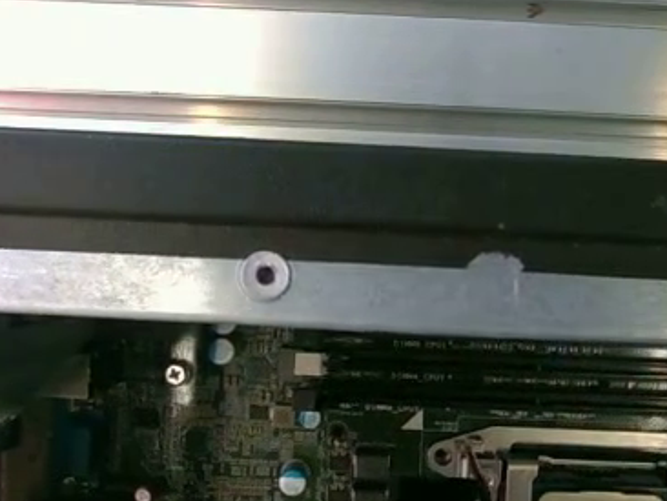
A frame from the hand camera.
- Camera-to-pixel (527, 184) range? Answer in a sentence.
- The distance between the camera and pixel (527, 184) comes out to 7.0 centimeters.
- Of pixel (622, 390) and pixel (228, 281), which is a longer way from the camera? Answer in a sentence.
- Between pixel (622, 390) and pixel (228, 281), the object deeper in the scene is pixel (622, 390).
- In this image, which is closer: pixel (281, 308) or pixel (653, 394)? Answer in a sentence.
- Of pixel (281, 308) and pixel (653, 394), nearest the camera position is pixel (281, 308).
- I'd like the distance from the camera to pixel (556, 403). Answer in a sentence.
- Relative to the camera, pixel (556, 403) sits at a depth of 21.7 centimeters.
